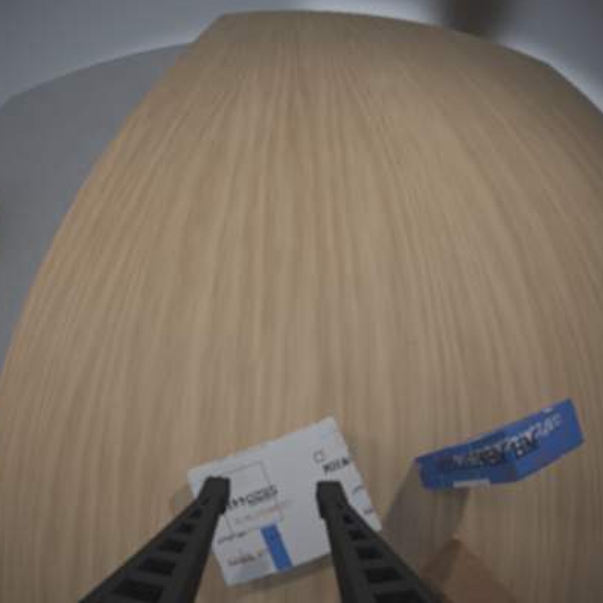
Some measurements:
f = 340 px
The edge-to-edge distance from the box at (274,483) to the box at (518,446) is 3.6 cm.
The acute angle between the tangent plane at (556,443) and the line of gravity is 90°.
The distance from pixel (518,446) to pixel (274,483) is 10.9 cm.
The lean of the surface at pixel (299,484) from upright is 90°.
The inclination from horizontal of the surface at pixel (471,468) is 90°.
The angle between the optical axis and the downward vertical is 31°.
